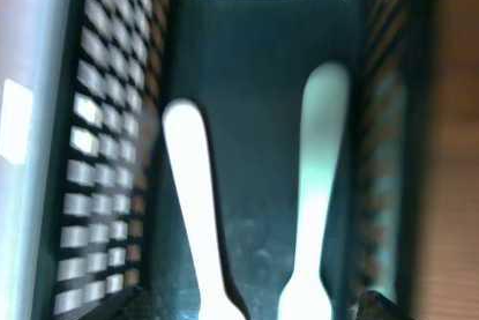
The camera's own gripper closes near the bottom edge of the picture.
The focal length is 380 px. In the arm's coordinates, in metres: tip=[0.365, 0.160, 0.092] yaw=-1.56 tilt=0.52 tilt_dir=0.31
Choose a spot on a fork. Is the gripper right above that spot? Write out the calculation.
Fork: at (306, 311)
Where the gripper would land: (283, 262)
Gap right in the image ≈ 0.012 m
Gap up in the image ≈ -0.023 m
Image right, in the arm's axes = (cos(yaw), sin(yaw)) = (cos(-1.56), sin(-1.56)) = (0.011, -1.000)
Image up, in the arm's axes = (-sin(yaw), cos(yaw)) = (1.000, 0.011)
Move = gap right × image right + gap up × image up = 0.012 × (0.011, -1.000) + (-0.023) × (1.000, 0.011) = (-0.023, -0.012) m
Goal = tip + move = (0.365, 0.160) + (-0.023, -0.012) = (0.342, 0.148) m
Distance to move = √((-0.023)² + (-0.012)²) = 0.026 m
Lined up (within 0.02 m)? 0.026 ≥ 0.02, so no
